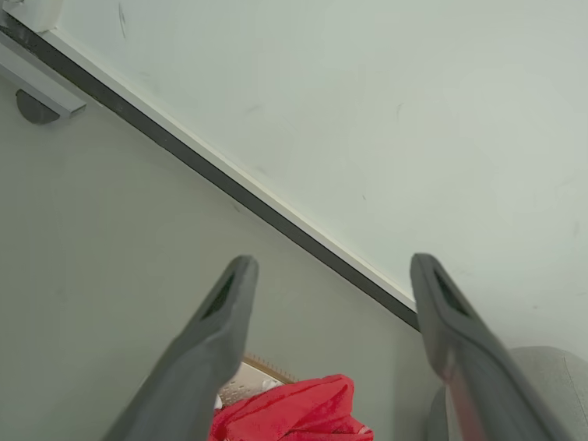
- Tell me by how much point <396, 33> is farther from the camera than point <84, 355>.
(a) 21.9 cm (b) 10.2 cm
- b
- depth from camera for the clothing at pixel <286, 437>
(a) 43.1 cm (b) 20.8 cm
- a
- Tell which is farther away: point <494, 418> or point <451, 116>.
(a) point <494, 418> (b) point <451, 116>
- b
- does point <363, 400> exceed 100 cm in distance from the camera
(a) Yes (b) No
- b
- How far apart are point <363, 400> and the clothing at pixel <286, 437> in real space, point to point?
(a) 55.8 cm (b) 31.8 cm
- b
- Is it point <101, 352> or point <339, 304> that's farther from the camera?
(a) point <339, 304> (b) point <101, 352>
- a
